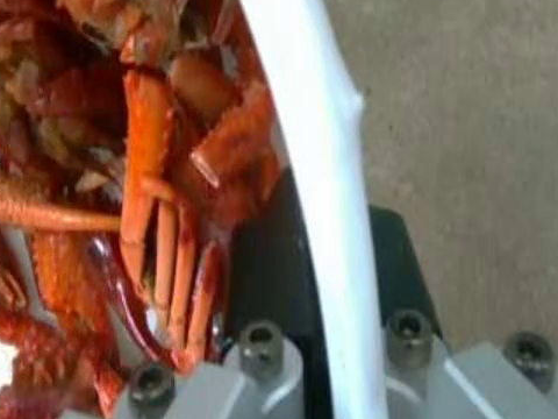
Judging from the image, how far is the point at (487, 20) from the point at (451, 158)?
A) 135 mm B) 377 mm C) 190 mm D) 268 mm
A
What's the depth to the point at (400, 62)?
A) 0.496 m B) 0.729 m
B
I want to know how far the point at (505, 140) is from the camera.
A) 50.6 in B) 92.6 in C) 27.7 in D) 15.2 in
C
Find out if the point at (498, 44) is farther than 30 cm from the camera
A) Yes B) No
A
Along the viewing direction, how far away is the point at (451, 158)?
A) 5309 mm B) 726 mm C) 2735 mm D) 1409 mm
B
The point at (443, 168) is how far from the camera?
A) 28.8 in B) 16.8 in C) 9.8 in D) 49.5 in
A
